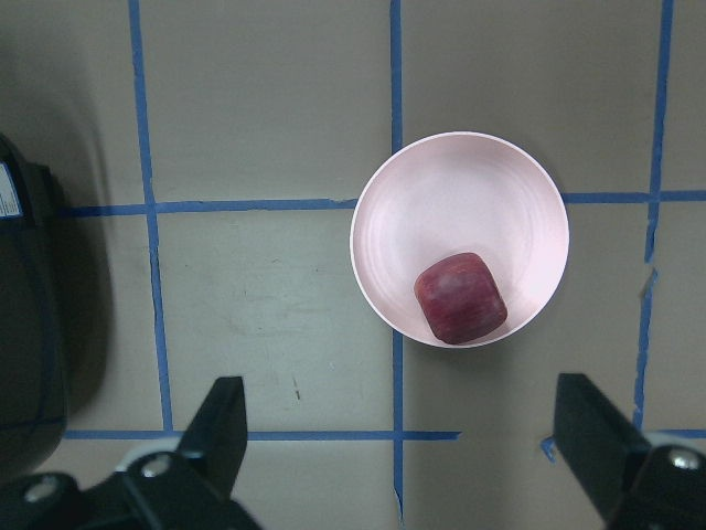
camera depth of the spot at pixel column 429, row 64: 0.470 m
spatial distance the spot at pixel column 188, row 157 to the spot at pixel column 138, row 158: 0.048 m
nearest to cam (the spot at pixel column 568, row 460|the spot at pixel column 138, row 158): the spot at pixel column 568, row 460
the spot at pixel column 426, row 389 distance from lens: 0.523 m
